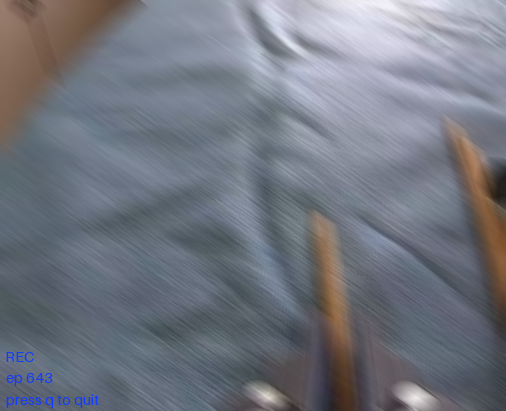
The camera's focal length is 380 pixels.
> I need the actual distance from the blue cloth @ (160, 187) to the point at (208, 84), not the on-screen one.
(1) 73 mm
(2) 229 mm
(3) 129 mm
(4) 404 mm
(1) 73 mm
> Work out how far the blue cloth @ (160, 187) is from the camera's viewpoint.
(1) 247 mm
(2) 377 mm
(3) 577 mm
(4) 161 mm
(4) 161 mm
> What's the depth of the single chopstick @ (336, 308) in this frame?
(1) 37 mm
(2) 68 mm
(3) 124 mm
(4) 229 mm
(3) 124 mm
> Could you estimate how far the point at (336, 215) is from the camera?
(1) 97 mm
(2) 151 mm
(2) 151 mm
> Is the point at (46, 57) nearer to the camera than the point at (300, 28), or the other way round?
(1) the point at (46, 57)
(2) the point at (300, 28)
(2) the point at (300, 28)
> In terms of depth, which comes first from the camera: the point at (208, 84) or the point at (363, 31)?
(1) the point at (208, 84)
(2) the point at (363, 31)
(1) the point at (208, 84)
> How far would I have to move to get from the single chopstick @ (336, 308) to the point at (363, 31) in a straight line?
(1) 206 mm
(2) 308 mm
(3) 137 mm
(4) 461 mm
(1) 206 mm
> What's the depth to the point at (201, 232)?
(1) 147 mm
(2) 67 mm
(1) 147 mm
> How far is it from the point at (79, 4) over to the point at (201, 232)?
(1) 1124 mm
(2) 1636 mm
(1) 1124 mm
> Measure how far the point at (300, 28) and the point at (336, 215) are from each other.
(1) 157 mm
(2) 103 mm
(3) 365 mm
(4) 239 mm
(1) 157 mm
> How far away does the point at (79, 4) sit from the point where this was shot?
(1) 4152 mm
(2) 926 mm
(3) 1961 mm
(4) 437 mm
(2) 926 mm
